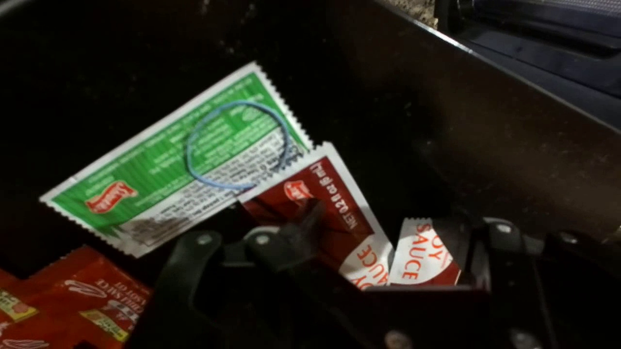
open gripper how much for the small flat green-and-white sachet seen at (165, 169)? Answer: 4.4 centimetres, roughly.
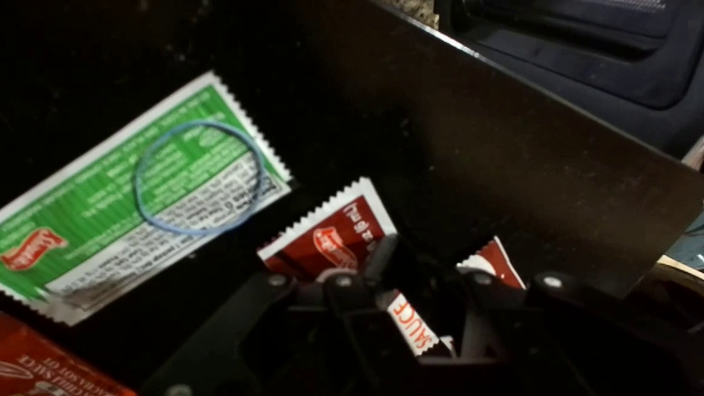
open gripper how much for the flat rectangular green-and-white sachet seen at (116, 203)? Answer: 4.4 centimetres, roughly.
